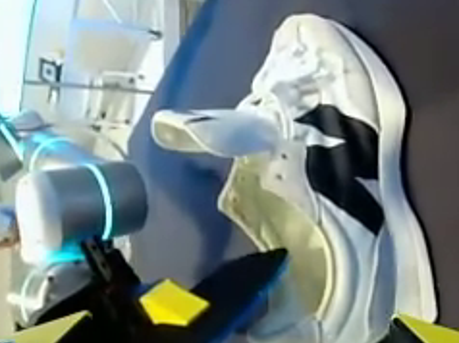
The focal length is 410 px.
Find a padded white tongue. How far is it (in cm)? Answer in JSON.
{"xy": [228, 133], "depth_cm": 24.3}
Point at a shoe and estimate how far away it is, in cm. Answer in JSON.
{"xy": [313, 137], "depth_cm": 27.2}
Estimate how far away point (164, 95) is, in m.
0.876
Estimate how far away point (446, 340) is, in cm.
8.7
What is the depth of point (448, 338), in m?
0.088
